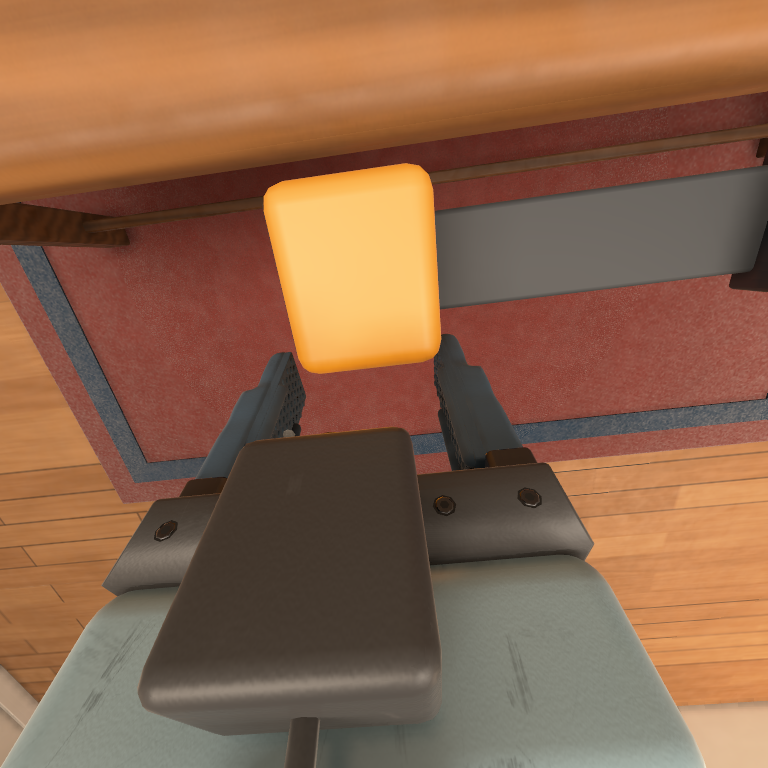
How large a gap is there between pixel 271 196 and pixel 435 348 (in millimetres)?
71

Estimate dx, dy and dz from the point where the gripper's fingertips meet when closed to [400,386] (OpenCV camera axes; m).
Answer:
(0.063, 0.017, 0.872)

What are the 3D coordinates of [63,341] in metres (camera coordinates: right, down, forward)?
(-0.988, -0.131, 0.968)

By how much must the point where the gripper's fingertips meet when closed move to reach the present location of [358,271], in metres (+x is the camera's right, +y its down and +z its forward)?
(0.001, -0.028, -0.056)

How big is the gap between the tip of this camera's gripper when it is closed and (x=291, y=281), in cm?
6.4

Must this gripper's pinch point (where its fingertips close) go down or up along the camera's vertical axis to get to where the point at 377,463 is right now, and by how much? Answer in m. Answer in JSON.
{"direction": "down", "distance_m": 0.021}

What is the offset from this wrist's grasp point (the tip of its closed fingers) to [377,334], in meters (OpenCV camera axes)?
(0.007, -0.009, -0.048)

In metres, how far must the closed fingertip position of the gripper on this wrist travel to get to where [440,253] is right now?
0.07

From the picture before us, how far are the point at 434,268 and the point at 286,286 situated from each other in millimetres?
50

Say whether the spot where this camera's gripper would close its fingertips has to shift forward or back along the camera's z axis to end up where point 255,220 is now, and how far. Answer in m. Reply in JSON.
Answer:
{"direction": "forward", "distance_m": 0.690}

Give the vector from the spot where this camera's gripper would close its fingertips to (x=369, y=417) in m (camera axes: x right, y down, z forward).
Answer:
(-0.041, 0.123, 0.915)

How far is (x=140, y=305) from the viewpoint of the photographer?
93.3 centimetres

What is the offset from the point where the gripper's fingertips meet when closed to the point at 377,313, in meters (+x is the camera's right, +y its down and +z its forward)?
(0.007, -0.016, -0.051)

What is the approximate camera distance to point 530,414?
1.07 metres

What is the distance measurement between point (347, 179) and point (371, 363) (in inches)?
2.28

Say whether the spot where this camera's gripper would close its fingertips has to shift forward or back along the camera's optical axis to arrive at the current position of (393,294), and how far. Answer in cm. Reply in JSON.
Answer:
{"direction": "back", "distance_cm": 5.3}

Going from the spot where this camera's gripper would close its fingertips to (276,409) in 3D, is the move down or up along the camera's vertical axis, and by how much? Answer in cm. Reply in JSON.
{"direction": "down", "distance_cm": 1.8}

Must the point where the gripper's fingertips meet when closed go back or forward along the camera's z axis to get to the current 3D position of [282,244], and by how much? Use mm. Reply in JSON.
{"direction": "back", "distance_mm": 58}

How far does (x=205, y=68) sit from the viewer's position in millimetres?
146

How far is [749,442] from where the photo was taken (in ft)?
3.64
